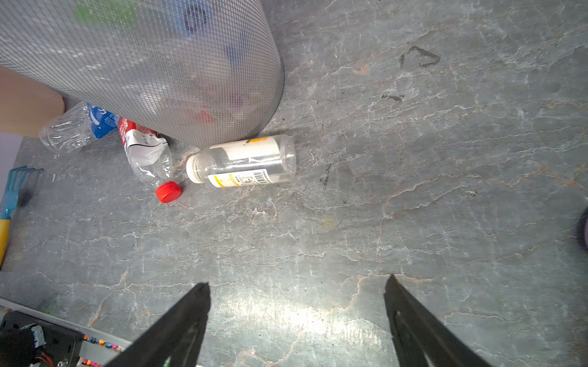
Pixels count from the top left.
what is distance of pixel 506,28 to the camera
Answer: 26.2 cm.
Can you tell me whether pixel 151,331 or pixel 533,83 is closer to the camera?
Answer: Pixel 151,331.
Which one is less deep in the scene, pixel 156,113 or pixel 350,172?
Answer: Pixel 156,113.
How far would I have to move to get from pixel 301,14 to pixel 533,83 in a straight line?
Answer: 33.3 cm.
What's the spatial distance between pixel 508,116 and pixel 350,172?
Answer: 19.0 cm.
